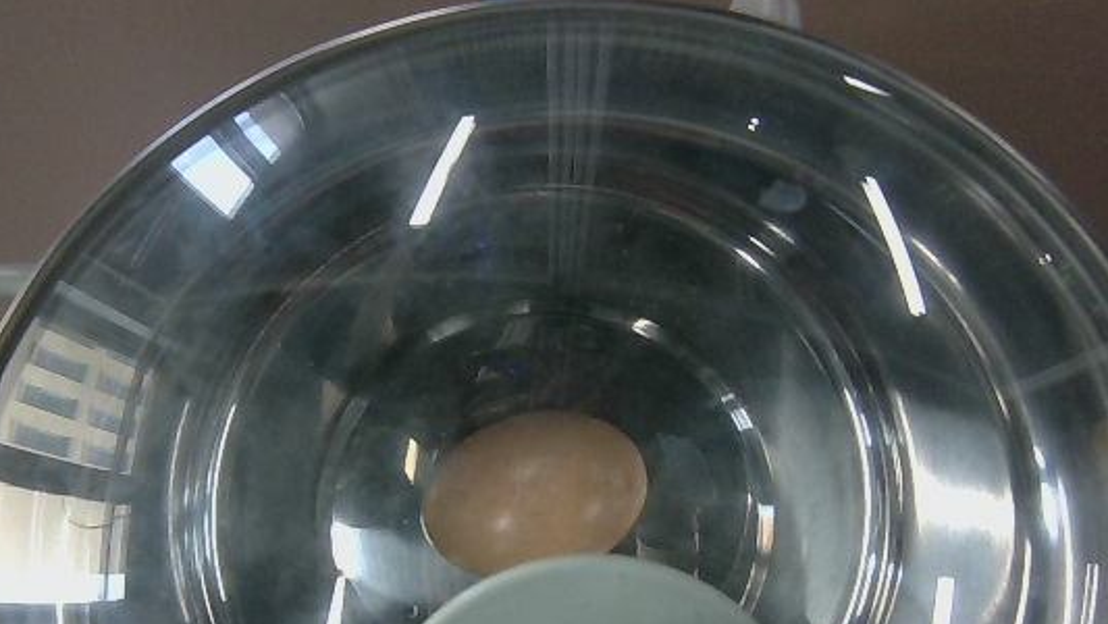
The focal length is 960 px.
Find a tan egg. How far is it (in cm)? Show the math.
Pixel: (539, 485)
Opposite edges: (422, 508), (643, 468)
Apparent size = √((643 - 422)² + (508 - 468)²) = 225 px
Real size ≈ 6.1 cm
Depth = focal length × real size / apparent size = 960 × 6.1 / 225 = 26.0 cm
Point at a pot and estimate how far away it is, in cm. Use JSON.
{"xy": [834, 365], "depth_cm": 25.2}
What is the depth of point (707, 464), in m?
0.276
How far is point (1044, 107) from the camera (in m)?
0.303
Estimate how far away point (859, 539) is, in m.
0.261
